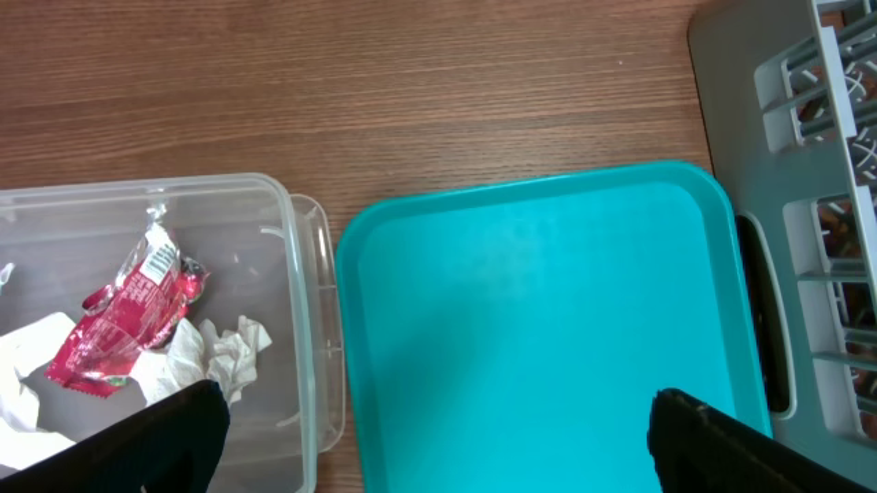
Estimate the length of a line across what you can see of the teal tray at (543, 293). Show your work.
Real span ≈ 30.3 cm
Opposite edges: (348, 370), (748, 313)
Span in the image = √((748 − 348)² + (370 − 313)²) = 404 px
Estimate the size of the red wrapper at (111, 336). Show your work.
Real span ≈ 11.8 cm
Opposite edges: (67, 387), (179, 260)
Span in the image = √((179 − 67)² + (387 − 260)²) = 169 px
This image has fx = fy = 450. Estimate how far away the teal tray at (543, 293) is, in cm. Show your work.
Depth = focal length × real span / span in the image = 450 × 30.3 / 404 = 33.8 cm
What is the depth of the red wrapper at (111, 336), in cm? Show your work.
Depth = focal length × real span / span in the image = 450 × 11.8 / 169 = 31.4 cm
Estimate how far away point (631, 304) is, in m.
0.344
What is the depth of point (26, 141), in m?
0.337
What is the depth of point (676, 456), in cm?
8.5
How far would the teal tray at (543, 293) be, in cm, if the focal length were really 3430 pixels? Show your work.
Depth = focal length × real span / span in the image = 3430 × 30.3 / 404 = 257.2 cm
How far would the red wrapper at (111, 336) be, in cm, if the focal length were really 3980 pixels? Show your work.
Depth = focal length × real span / span in the image = 3980 × 11.8 / 169 = 277.9 cm
